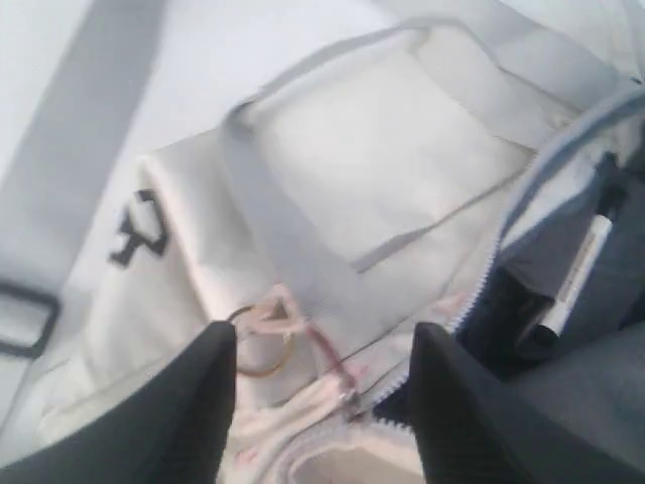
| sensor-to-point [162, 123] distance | 10 in |
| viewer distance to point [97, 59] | 10 in |
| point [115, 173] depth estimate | 9 in |
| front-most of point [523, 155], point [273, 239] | Point [273, 239] |
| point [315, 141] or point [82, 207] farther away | Point [315, 141] |
